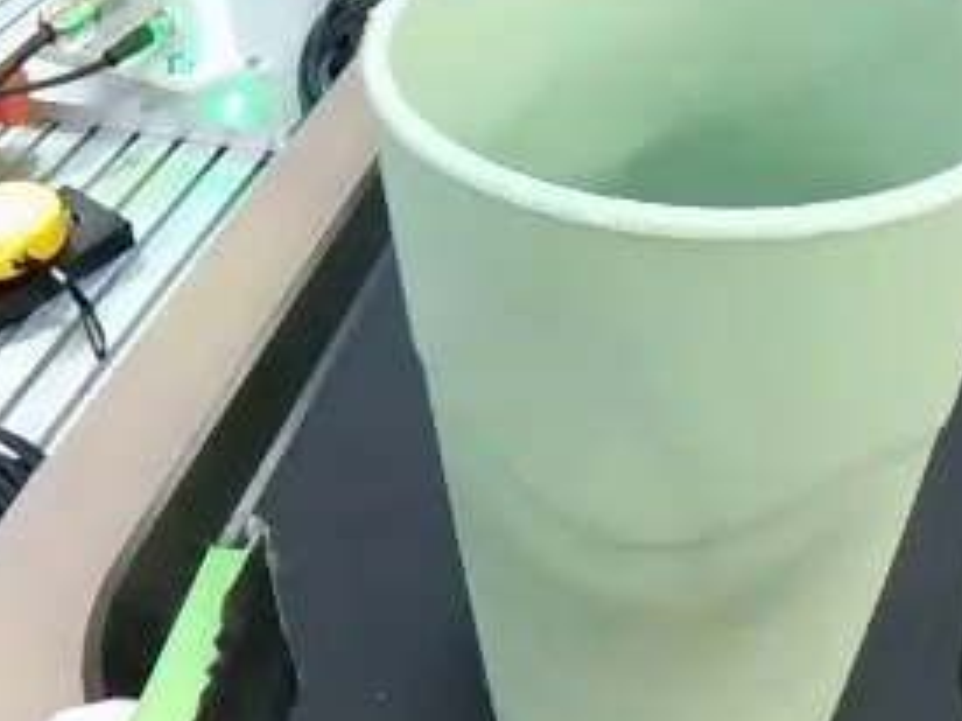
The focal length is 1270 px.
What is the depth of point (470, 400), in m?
0.158
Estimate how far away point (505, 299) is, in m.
0.138
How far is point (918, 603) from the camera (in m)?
0.274
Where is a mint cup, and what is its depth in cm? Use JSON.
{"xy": [708, 155], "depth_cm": 20.8}
